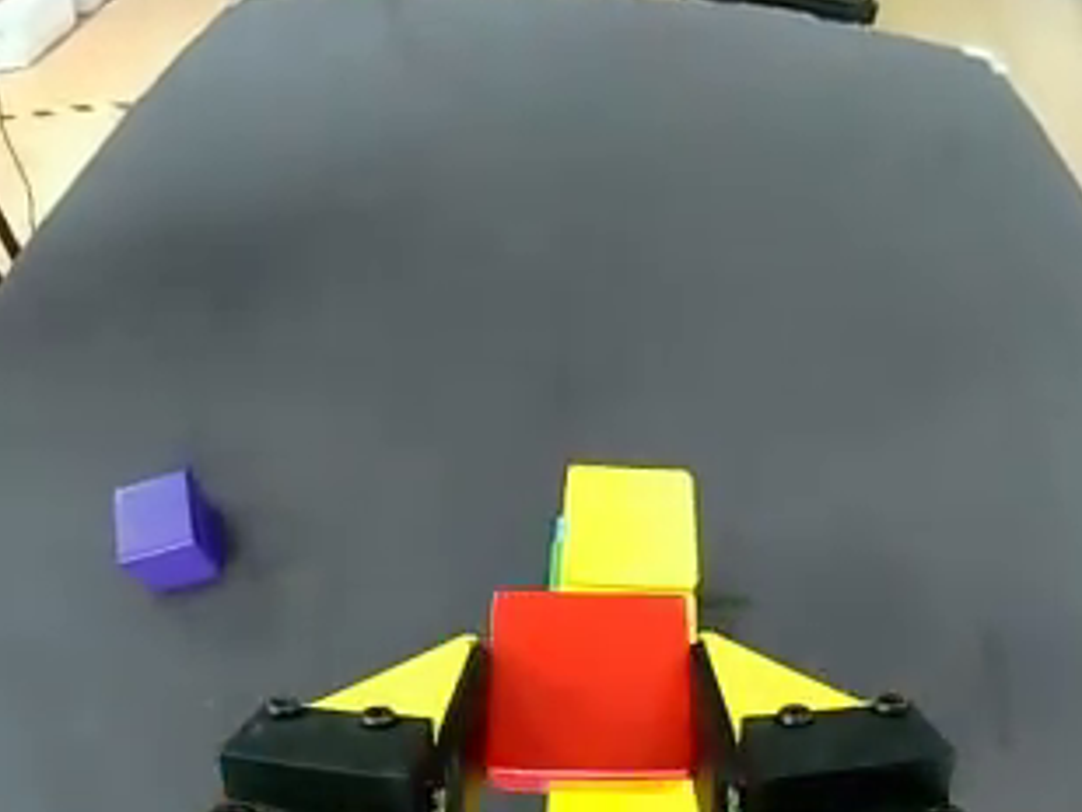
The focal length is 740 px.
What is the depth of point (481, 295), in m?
0.325
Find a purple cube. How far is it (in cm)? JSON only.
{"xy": [166, 526], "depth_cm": 21.3}
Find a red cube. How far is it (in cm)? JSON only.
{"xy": [586, 666], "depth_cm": 10.9}
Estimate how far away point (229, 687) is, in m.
0.210
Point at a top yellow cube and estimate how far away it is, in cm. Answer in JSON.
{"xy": [628, 516], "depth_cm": 16.8}
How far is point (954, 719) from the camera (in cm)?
22.2
